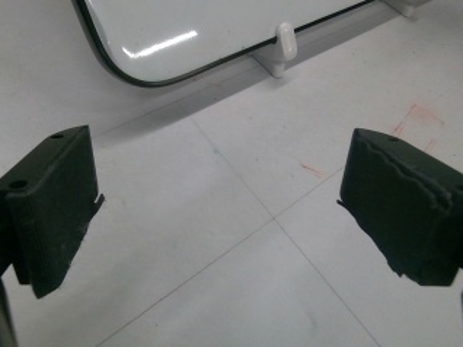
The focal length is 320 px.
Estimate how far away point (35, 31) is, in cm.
21.0
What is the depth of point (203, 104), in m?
0.201
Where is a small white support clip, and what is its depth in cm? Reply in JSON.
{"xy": [278, 53], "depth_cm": 20.6}
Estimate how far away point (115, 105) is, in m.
0.190
